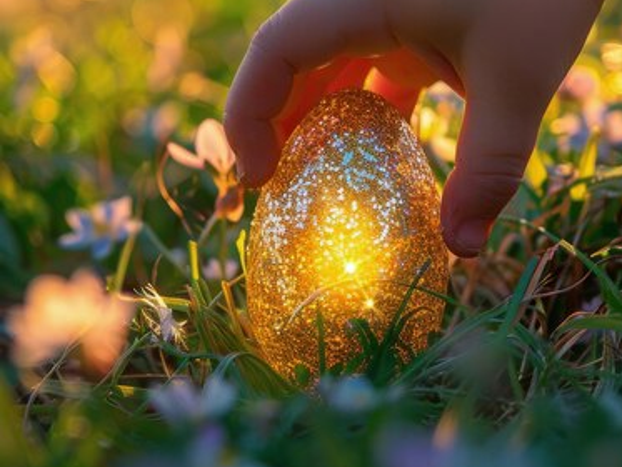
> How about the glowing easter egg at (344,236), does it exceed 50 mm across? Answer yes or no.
No
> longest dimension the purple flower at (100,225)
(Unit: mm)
About 18 mm
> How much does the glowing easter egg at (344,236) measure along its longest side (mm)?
About 57 mm
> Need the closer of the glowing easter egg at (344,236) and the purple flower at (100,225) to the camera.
The glowing easter egg
